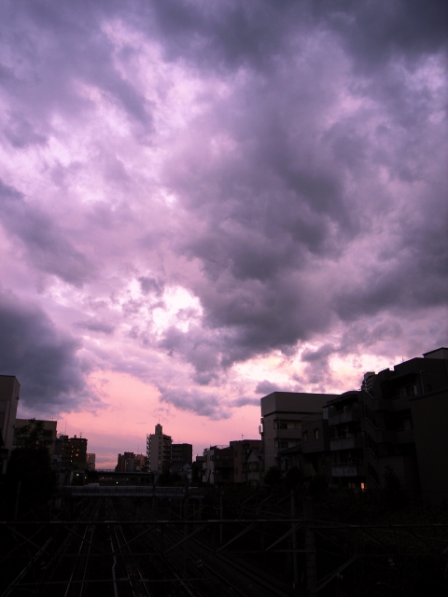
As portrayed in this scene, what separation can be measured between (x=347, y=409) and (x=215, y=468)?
43.6 m

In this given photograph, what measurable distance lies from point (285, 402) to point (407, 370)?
31876 millimetres

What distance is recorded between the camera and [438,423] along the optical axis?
27.5 meters

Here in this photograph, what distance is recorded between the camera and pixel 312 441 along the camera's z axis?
43656 mm

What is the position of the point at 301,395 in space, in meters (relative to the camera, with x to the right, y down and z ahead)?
(12.33, 15.43, 65.75)

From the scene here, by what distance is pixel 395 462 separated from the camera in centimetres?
3100

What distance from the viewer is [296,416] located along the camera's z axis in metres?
63.4

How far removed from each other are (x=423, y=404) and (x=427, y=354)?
10.2 m

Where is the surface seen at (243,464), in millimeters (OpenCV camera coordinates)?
(3179, 27527, 69062)

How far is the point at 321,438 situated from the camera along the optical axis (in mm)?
41625

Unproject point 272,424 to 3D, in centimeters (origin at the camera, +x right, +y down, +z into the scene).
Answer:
(727, 1914, 6291)

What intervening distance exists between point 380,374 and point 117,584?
25283 mm

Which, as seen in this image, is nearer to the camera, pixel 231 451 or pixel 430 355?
pixel 430 355

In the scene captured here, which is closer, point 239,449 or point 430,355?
point 430,355

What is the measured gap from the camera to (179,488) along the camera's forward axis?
41.6 meters

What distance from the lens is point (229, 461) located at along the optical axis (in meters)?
75.2

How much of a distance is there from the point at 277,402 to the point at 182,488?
24832 mm

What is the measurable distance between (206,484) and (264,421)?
1675cm

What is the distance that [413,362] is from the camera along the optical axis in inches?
1325

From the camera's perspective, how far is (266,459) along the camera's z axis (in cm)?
6197
